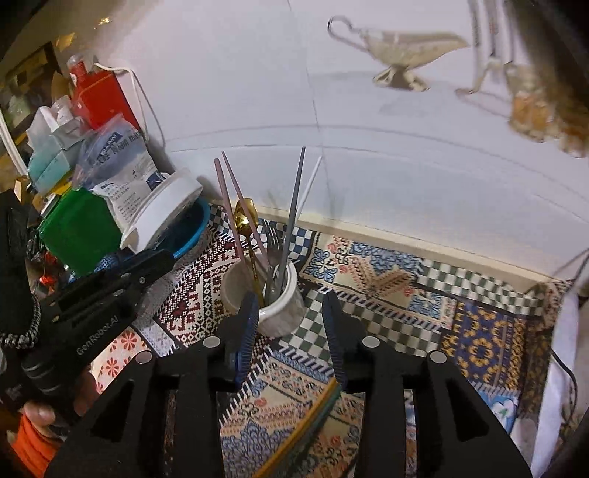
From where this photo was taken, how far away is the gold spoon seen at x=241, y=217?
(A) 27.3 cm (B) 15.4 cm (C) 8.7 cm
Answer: A
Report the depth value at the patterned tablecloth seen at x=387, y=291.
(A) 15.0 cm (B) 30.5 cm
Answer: B
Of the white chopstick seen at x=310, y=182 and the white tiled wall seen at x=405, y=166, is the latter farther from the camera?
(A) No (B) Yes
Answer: A
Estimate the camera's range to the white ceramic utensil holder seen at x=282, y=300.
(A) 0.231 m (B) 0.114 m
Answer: A
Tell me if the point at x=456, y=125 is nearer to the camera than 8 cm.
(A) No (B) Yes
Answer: A
